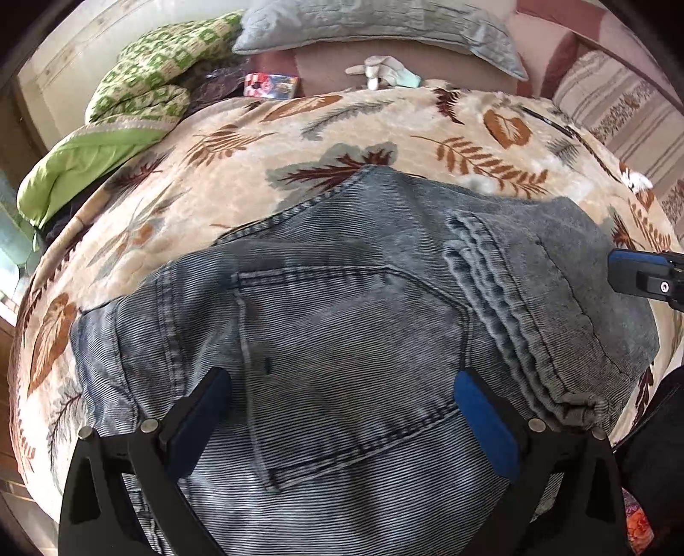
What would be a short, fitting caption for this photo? Gripper over denim on a bed
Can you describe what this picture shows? A dark gripper with blue pads reaches towards a folded grey denim garment lying on a leaf-patterned cover, with pillows and a green patterned cloth behind it.
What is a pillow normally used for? It supports a person's head while they rest or sleep.
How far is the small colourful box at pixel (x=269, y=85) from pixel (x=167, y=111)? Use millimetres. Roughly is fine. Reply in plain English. approx 224 mm
